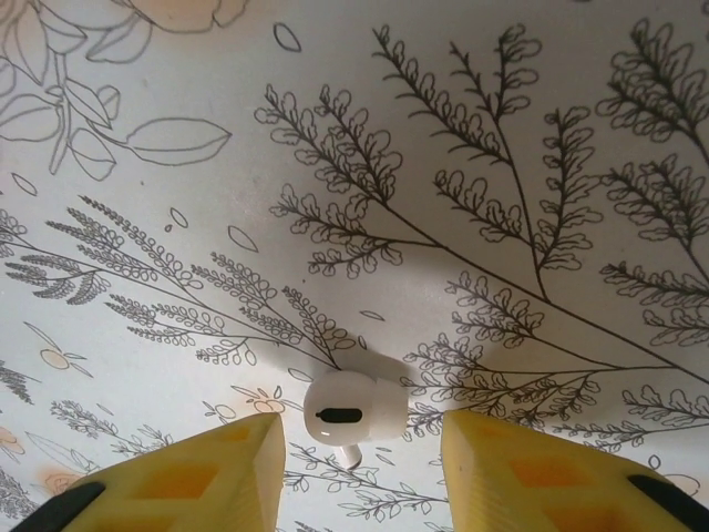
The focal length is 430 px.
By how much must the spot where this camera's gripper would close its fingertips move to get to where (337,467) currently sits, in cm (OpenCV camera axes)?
(-0.7, 2.0, 2.6)

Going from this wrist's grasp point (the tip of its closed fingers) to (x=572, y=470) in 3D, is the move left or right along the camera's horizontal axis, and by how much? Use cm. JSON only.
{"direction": "right", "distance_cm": 3.3}

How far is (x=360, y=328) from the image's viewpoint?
8.9 cm

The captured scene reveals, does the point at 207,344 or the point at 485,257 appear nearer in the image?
the point at 485,257

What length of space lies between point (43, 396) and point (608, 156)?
0.539ft

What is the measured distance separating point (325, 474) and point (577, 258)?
0.304ft

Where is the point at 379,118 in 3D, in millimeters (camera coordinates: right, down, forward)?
(3, -22, 65)

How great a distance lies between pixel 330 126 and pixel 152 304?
0.06 metres

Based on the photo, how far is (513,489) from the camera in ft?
0.20

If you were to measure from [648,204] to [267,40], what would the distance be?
0.199 ft

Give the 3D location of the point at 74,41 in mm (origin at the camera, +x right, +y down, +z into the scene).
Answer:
(-45, -36, 69)

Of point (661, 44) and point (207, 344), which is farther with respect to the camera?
point (207, 344)

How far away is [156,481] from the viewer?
0.07 metres

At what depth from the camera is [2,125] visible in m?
0.08

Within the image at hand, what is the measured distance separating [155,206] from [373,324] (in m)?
0.05

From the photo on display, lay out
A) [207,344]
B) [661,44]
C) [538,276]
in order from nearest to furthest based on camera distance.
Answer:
1. [661,44]
2. [538,276]
3. [207,344]

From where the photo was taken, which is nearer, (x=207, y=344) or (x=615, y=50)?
(x=615, y=50)

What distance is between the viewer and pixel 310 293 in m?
0.09

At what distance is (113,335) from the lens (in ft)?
0.36

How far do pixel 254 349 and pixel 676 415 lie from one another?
3.47 inches

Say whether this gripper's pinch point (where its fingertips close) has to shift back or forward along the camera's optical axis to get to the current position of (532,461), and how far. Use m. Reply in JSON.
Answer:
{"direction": "back", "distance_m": 0.022}

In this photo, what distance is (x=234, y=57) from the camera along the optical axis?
0.06m

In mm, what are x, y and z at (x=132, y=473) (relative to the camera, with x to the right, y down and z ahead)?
(-35, 32, 66)

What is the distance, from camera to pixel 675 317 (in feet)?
0.24

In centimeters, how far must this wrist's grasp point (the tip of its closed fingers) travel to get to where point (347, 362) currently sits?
1.5

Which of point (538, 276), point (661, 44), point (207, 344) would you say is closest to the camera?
point (661, 44)

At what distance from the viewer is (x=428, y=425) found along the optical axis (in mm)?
101
